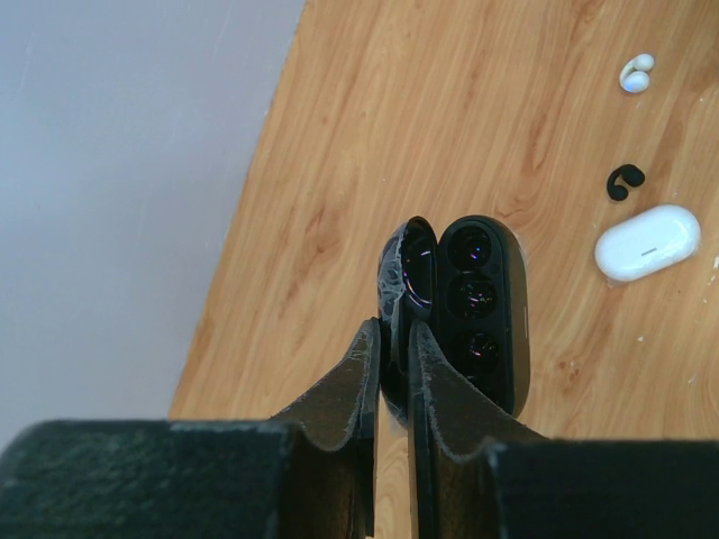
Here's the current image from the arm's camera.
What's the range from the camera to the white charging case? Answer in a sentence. It's roughly 0.321 m from the lens.
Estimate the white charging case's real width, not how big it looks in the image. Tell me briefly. About 0.039 m, judging by the image.
